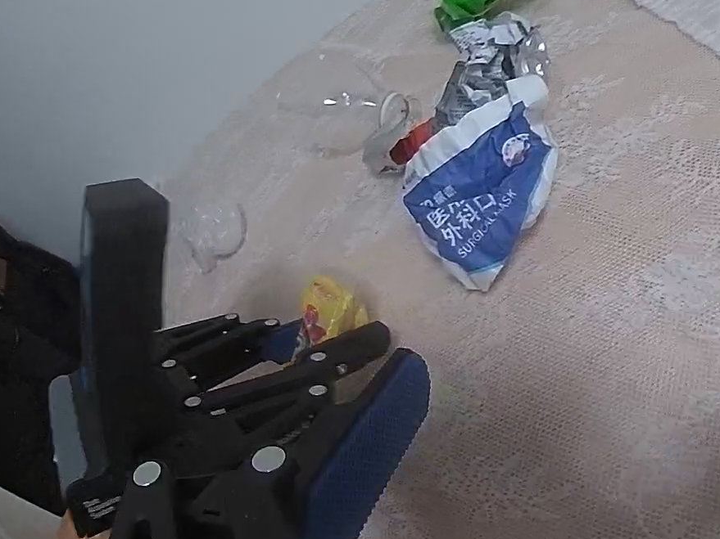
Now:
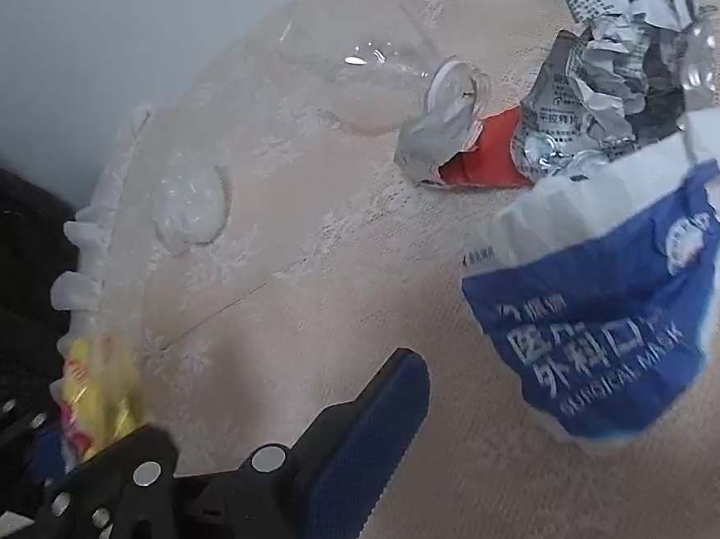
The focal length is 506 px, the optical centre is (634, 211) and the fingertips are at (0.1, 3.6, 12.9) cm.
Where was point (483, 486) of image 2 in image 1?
[426, 336]
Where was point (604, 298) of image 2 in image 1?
[473, 183]
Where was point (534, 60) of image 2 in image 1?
[444, 84]
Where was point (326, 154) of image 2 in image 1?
[315, 175]
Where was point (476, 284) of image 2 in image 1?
[411, 195]
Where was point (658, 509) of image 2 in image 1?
[530, 321]
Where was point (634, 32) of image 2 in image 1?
[491, 50]
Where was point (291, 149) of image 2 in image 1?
[287, 179]
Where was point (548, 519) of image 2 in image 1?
[466, 345]
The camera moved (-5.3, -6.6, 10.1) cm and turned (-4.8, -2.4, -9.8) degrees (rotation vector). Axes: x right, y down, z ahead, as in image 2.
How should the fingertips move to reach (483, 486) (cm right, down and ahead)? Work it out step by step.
Same point in image 1: (426, 336)
Lens distortion: too large to triangulate
Depth by eye: about 14.6 cm
Right of the camera: about -5.1 cm
Down from the camera: about 9.2 cm
Offset = (right, down, depth) - fingertips = (-5.1, 9.2, 14.6) - (0.1, 3.6, 12.9) = (-5.2, 5.6, 1.7) cm
If I closed now, would that point be between the fingertips? no
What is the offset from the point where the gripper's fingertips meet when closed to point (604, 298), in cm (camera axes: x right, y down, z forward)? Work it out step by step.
Same point in image 1: (473, 183)
Lens distortion: small
Corrected for the turn = (473, 183) rotated by (4.8, 2.4, 9.8) degrees = (505, 116)
Shift in y = 116 - 298 = -182 px
Pixels from centre = 116 - 211 = -95 px
Depth = (focal length * move down - pixels from centre * move ahead) / shift = (506 * (-6.6) - (-95) * 10.1) / (-182) = (-3339.6 - (-959.5)) / (-182) = -2380.1 / (-182) = 13.1 cm
Right of the camera = (x - centre x) * depth / focal length = (604 - 634) * 13.1 / 506 = -0.8 cm
Down from the camera = (y - centre y) * depth / focal length = (298 - 211) * 13.1 / 506 = 2.3 cm
Offset = (right, down, depth) - fingertips = (-0.8, 2.3, 13.1) - (0.1, 3.6, 12.9) = (-0.9, -1.3, 0.2) cm
If I closed now, would that point be between the fingertips? maybe
